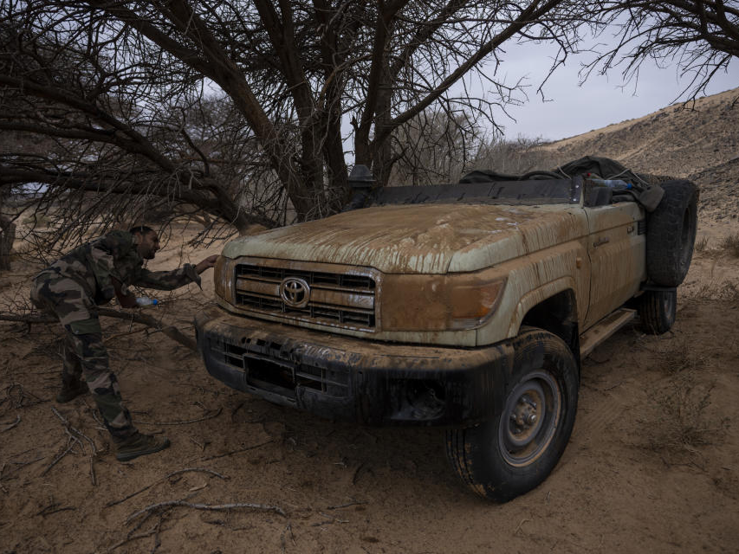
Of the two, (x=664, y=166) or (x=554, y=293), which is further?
(x=664, y=166)

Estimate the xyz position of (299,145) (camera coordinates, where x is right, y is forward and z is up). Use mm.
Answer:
(-722, 4848, 1351)

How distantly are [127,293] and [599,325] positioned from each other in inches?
142

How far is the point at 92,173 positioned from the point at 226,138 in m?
1.82

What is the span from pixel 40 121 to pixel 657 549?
5.54m

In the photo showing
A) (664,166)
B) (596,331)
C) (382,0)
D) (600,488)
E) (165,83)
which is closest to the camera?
(600,488)

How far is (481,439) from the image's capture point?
2.19 m

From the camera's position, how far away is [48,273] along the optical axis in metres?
3.07

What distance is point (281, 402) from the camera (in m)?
2.34

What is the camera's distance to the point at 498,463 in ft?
7.50

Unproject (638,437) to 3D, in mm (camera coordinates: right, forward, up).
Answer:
(1675, 2926, -999)

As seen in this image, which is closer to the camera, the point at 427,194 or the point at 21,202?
the point at 427,194

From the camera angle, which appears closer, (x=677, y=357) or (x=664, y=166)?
(x=677, y=357)

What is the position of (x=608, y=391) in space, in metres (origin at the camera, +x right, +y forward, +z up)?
(1.83, 3.60, -0.88)

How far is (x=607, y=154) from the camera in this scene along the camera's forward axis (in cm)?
3467

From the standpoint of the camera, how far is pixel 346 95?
559 centimetres

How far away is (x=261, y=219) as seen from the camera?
17.6ft

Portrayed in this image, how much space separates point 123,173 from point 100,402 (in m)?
2.67

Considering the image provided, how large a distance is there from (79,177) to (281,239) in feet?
10.6

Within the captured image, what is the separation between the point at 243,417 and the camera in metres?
3.46

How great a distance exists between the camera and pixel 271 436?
3.17 metres

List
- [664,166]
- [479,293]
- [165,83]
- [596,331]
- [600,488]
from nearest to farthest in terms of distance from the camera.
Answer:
[479,293] < [600,488] < [596,331] < [165,83] < [664,166]

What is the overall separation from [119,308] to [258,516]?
504cm
